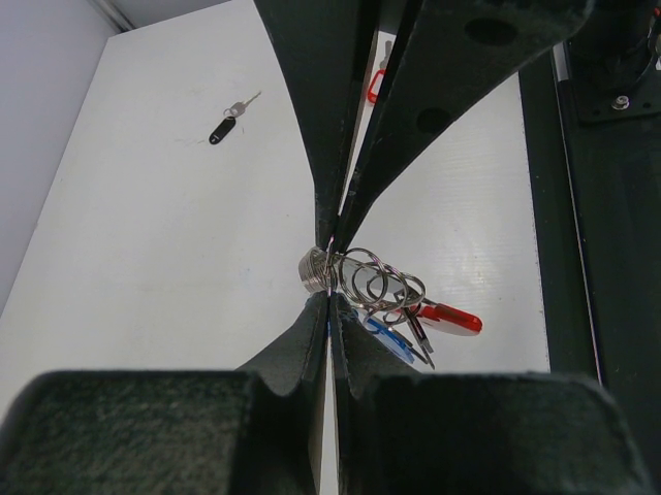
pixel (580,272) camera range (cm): 34.6
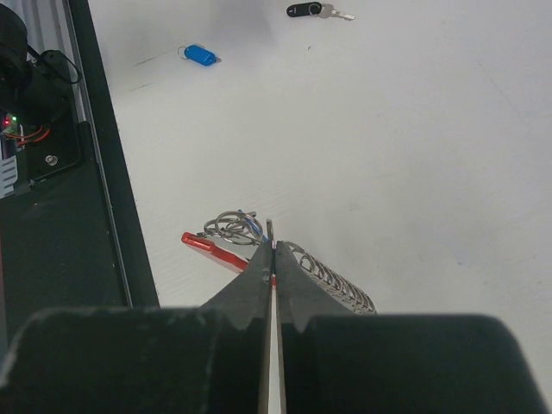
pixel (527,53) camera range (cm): 39.7
